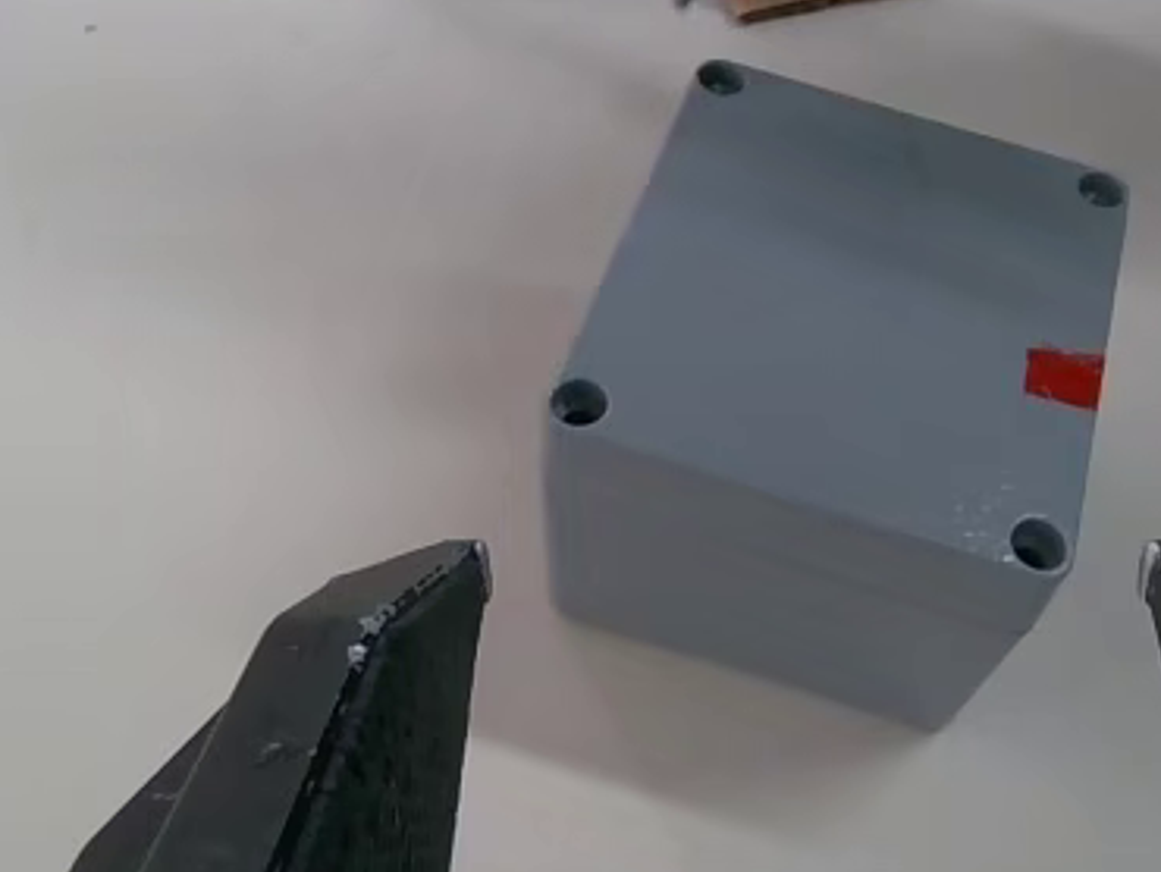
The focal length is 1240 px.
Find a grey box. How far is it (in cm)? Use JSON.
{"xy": [767, 597], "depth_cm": 18.0}
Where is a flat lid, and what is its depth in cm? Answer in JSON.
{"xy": [826, 296], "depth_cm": 17.5}
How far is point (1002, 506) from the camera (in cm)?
16.1
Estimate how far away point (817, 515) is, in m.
0.16
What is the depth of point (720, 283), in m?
0.17
